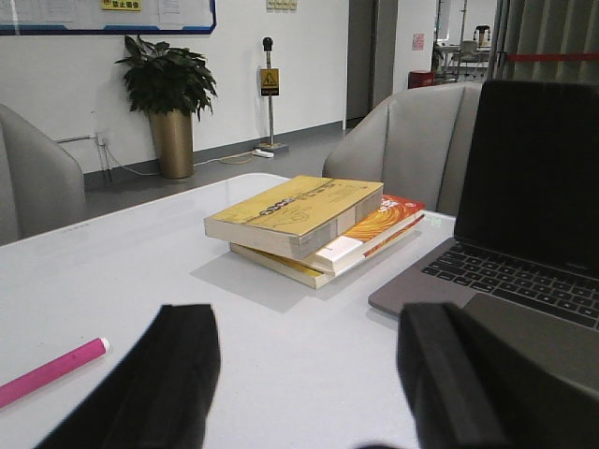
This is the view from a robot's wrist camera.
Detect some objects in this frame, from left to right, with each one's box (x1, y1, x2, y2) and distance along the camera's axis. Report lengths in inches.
- pink marker: [0, 338, 110, 408]; 14.6 in
- gray chair: [0, 105, 86, 245]; 40.7 in
- yellow book: [204, 175, 383, 259]; 20.8 in
- yellow book: [229, 221, 417, 289]; 20.0 in
- orange book: [300, 195, 425, 274]; 24.5 in
- gray chair: [323, 82, 482, 215]; 40.4 in
- laptop: [369, 80, 599, 398]; 22.1 in

